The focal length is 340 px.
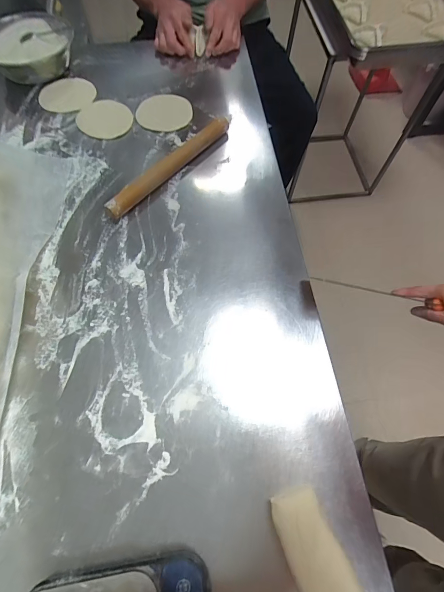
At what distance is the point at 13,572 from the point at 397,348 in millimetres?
1198

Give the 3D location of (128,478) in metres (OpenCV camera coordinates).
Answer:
(-0.122, 0.237, 0.441)

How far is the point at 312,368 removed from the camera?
0.511 m

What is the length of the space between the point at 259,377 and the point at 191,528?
8.22 inches

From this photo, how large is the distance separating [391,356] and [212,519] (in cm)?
100.5

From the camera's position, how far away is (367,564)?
407 millimetres

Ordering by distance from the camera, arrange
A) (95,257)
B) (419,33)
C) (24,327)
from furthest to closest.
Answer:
(419,33) → (95,257) → (24,327)

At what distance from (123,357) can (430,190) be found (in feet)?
5.575

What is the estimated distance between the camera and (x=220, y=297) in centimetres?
54.9

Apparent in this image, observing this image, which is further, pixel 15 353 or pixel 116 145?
pixel 116 145

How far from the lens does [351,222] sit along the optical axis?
5.395 ft

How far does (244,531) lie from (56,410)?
0.966ft

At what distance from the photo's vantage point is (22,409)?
0.473 m

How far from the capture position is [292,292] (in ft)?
1.834

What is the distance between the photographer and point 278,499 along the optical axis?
1.347 ft

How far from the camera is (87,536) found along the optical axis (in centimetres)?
41.5

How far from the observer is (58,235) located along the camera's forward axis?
60.1 centimetres

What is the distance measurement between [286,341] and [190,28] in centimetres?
77.2

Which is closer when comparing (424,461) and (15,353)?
(15,353)

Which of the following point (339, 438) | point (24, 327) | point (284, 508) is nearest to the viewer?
point (284, 508)

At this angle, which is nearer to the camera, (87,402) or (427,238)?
(87,402)

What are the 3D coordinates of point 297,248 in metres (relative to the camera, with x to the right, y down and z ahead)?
(0.130, -0.082, 0.588)

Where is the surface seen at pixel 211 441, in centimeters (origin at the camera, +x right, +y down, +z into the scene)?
(-1.4, 19.7, 46.0)
